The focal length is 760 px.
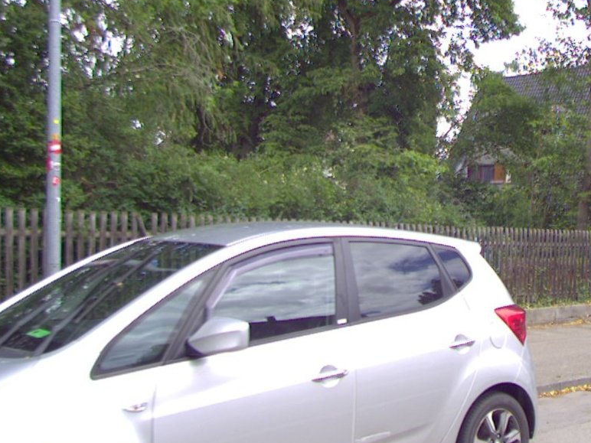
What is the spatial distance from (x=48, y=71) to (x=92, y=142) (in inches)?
42.1

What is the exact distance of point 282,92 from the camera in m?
34.1

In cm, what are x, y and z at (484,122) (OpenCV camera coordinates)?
(698, -353, 2746)

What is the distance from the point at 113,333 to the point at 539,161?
68.6 feet

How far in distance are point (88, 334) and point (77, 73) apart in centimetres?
695

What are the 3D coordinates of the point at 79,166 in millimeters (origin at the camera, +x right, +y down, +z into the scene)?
(-2317, -575, 8701)

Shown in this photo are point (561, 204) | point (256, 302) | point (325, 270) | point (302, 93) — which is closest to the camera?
point (325, 270)

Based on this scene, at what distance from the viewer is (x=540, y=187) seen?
20.6m

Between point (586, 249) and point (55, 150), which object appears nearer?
point (55, 150)

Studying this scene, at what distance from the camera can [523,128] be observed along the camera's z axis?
24.3 metres

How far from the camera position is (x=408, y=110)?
1211 inches

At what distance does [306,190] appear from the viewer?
9493mm

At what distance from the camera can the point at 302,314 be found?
416 cm

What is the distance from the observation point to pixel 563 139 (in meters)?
22.5

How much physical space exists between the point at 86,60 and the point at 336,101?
21.0m

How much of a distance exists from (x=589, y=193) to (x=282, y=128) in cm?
1639

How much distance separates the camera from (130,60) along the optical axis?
28.4 ft

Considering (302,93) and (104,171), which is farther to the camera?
(302,93)

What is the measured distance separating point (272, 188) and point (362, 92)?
74.3 ft

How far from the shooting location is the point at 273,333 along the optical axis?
4.12 meters

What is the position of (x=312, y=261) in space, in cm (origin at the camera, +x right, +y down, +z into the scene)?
(10, 21, 406)

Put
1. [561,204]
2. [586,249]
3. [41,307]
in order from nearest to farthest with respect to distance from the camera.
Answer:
[41,307] → [586,249] → [561,204]

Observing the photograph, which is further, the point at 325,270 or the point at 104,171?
the point at 104,171
